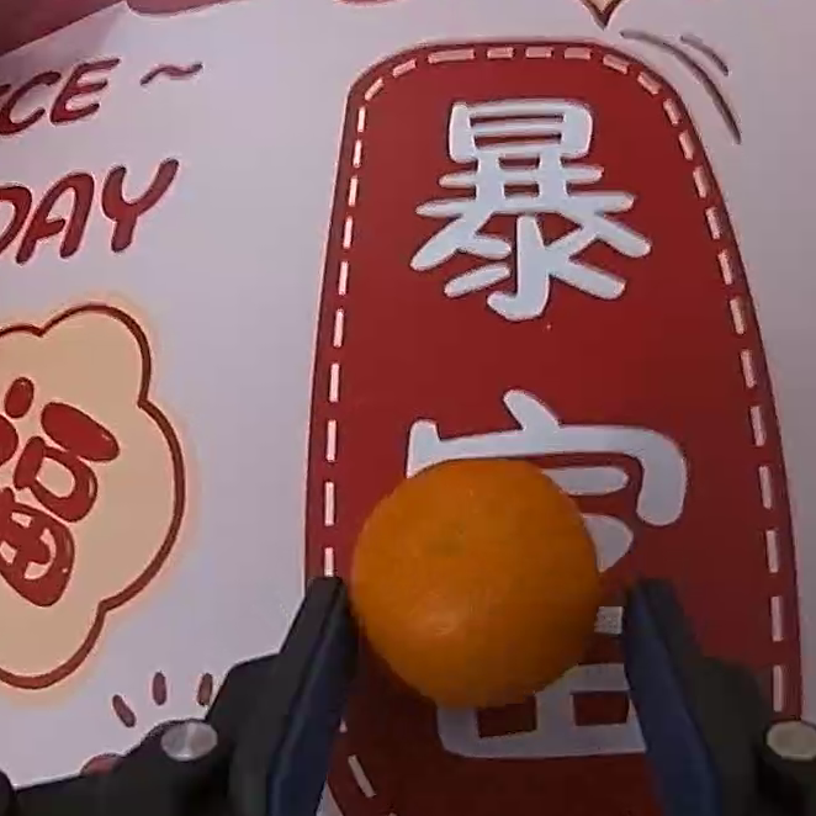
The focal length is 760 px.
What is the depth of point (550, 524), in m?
0.11
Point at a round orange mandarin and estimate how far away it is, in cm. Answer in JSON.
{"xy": [475, 582], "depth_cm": 10.1}
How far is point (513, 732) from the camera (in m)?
0.12
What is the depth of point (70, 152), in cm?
19.3
